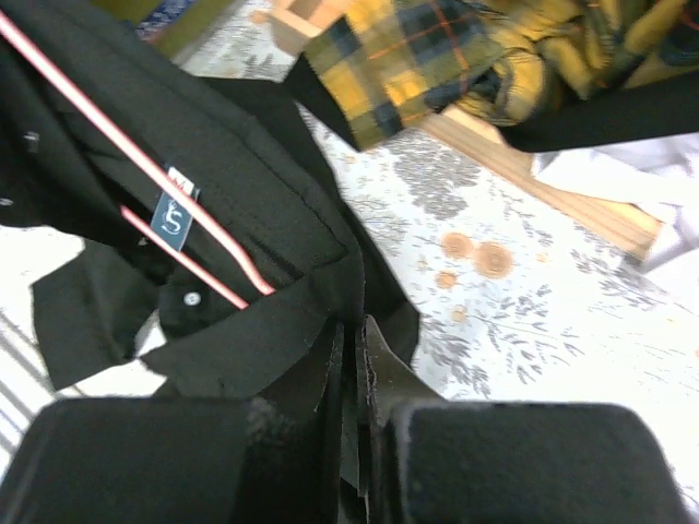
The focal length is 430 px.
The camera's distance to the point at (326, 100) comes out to 45 cm.
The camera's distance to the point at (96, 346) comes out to 41 cm.
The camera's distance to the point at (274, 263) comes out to 15 cm.
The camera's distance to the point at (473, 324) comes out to 43 cm.
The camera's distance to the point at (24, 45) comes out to 14 cm.
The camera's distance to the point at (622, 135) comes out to 29 cm.
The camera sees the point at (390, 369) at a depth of 9 cm.
